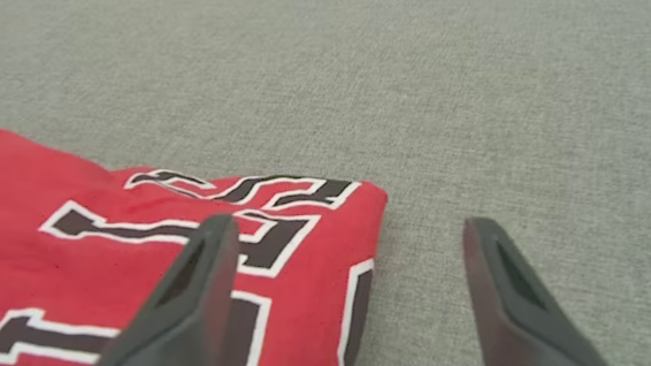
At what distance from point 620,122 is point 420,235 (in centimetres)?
9.4

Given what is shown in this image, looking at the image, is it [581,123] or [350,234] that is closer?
[350,234]

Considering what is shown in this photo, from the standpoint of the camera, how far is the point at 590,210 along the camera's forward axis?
18.5 cm

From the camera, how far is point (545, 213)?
0.615 feet

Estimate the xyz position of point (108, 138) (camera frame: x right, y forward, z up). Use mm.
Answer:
(-100, 261, 20)

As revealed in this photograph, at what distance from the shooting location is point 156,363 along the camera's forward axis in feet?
0.253

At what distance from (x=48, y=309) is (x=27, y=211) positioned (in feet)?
0.124

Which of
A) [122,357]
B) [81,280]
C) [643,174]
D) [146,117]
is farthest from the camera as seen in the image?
[146,117]

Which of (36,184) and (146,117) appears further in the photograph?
(146,117)

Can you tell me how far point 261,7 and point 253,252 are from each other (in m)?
0.236

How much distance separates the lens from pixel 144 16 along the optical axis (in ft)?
1.186

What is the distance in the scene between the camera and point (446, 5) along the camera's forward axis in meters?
0.316

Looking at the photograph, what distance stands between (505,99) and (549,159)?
1.66 inches

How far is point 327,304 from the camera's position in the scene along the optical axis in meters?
0.145

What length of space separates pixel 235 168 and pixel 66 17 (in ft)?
0.757

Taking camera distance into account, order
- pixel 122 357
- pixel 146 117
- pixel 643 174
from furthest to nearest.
1. pixel 146 117
2. pixel 643 174
3. pixel 122 357

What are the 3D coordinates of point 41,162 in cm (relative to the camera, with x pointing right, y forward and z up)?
(-9.6, 19.1, 0.7)

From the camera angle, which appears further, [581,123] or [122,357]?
[581,123]

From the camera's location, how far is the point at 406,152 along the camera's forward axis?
8.76 inches

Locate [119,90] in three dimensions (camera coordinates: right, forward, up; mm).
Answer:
(-107, 295, 48)

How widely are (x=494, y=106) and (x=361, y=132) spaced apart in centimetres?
5.6

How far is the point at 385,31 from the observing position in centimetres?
30.1

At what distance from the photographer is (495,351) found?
86 mm
